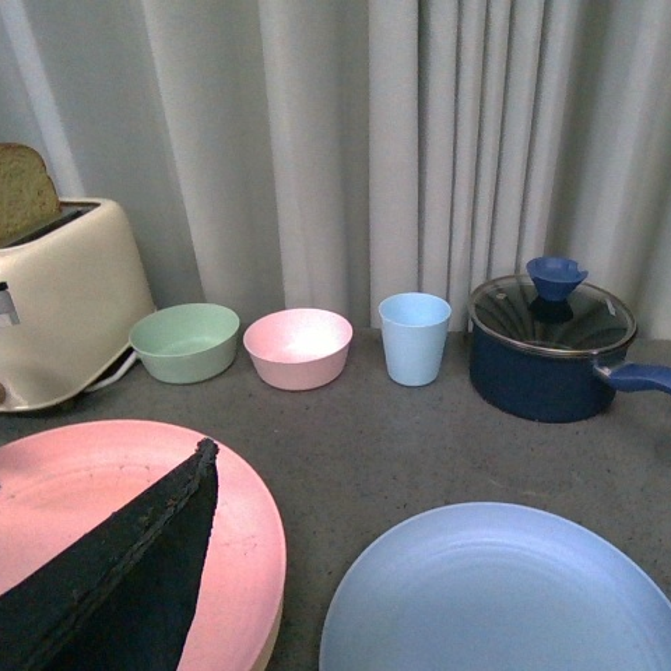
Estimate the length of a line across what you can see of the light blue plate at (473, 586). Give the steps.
True span ≈ 20.6 cm
Opposite edges: (338, 587), (657, 587)
Span in the image = 657 − 338 = 319 px
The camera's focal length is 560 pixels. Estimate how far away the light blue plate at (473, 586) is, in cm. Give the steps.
Depth = focal length × true span ÷ span in the image = 560 × 20.6 ÷ 319 = 36.2 cm
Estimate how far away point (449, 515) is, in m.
0.41
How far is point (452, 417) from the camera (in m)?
0.55
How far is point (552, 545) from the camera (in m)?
0.40
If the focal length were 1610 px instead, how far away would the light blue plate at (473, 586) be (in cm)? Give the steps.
Depth = focal length × true span ÷ span in the image = 1610 × 20.6 ÷ 319 = 104.0 cm
